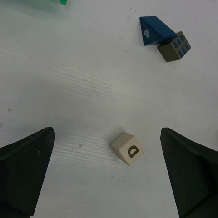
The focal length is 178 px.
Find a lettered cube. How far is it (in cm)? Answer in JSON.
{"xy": [126, 148], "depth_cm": 22.8}
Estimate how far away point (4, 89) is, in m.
0.193
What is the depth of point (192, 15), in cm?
29.3
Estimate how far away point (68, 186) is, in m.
0.231
